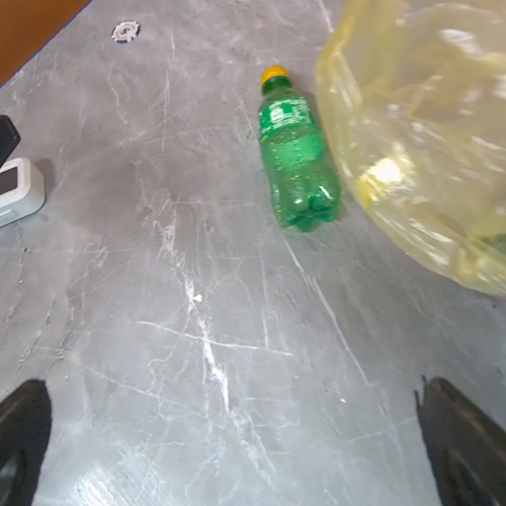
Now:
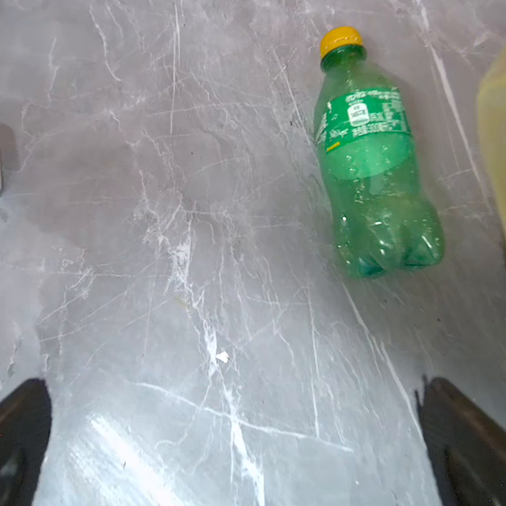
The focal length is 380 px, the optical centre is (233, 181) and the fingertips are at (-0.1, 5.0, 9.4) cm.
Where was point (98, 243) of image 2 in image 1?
[110, 230]
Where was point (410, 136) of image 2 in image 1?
[313, 126]
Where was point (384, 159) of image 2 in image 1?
[294, 141]
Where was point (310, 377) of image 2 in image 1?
[261, 306]
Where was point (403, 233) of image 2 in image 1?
[307, 186]
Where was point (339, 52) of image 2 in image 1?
[270, 82]
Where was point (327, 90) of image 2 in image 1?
[262, 106]
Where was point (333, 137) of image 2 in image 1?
[263, 133]
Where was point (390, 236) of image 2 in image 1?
[300, 191]
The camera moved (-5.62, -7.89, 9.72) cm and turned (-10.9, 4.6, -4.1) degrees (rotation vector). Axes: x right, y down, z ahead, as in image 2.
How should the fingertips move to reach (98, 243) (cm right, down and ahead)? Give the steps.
Same point in image 1: (110, 230)
Lens distortion: small
With the camera's turn undone = (110, 230) rotated by (10.9, -4.6, 4.1) degrees = (75, 148)
Shift in y = 148 − 243 = -95 px
Pixels from centre = 148 − 181 = -33 px
Depth = (focal length × move down − pixels from centre × move ahead) / shift = (380 × (-7.89) − (-33) × 9.72) / (-95) = (-2998.2 − (-320.76)) / (-95) = -2677.44 / (-95) = 28.2 cm
Right of the camera ≈ -10.0 cm
Down from the camera ≈ 4.3 cm
Offset = (right, down, depth) − fingertips = (-10.0, 4.3, 28.2) − (-0.1, 5.0, 9.4) = (-9.9, -0.7, 18.8) cm
Would the fingertips close on that exact spot? no
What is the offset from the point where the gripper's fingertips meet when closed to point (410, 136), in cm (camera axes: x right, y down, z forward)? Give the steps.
Same point in image 1: (313, 126)
Lens distortion: small
With the camera's turn undone = (313, 126) rotated by (10.9, -4.6, 4.1) degrees = (291, 56)
Shift in x = 291 − 410 = -119 px
Pixels from centre = 291 − 233 = 58 px
Depth = (focal length × move right − pixels from centre × move ahead) / shift = (380 × (-5.62) − 58 × 9.72) / (-119) = (-2135.6 − 563.76) / (-119) = -2699.36 / (-119) = 22.7 cm
Right of the camera ≈ 10.6 cm
Down from the camera ≈ -2.5 cm
Offset = (right, down, depth) − fingertips = (10.6, -2.5, 22.7) − (-0.1, 5.0, 9.4) = (10.7, -7.5, 13.3) cm
Would the fingertips close on that exact spot? no
